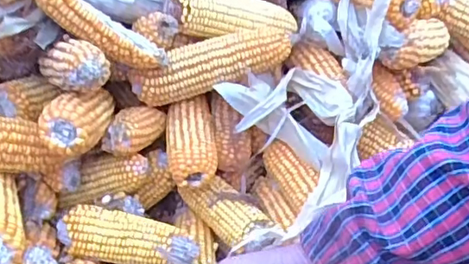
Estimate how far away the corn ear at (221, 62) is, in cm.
58.1
